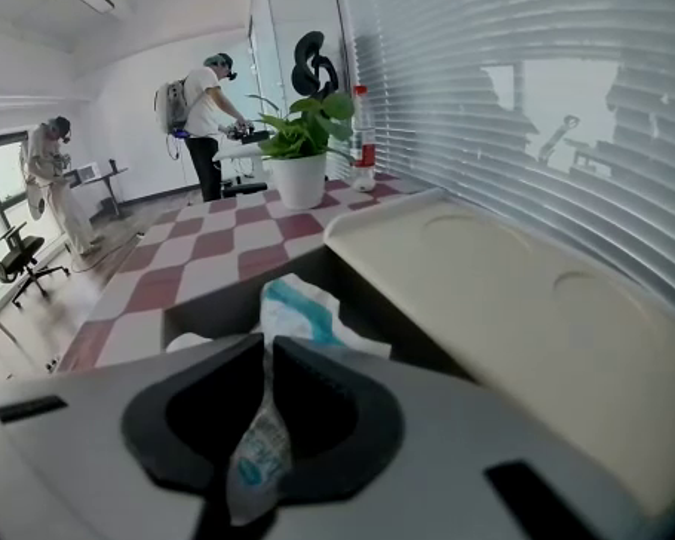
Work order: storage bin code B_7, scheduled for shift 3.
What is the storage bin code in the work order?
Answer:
B_7
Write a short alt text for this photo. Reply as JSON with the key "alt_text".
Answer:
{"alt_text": "A black gripper holds a crumpled white and blue wrapper over an open container on a checkered tablecloth, with a potted plant and two people in the background."}
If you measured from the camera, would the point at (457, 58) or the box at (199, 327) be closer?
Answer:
the box at (199, 327)
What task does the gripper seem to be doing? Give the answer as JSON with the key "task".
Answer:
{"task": "putting a crumpled wrapper into an open container, or taking it out"}
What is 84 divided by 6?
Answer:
14
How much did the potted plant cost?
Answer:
Can't tell from the photo
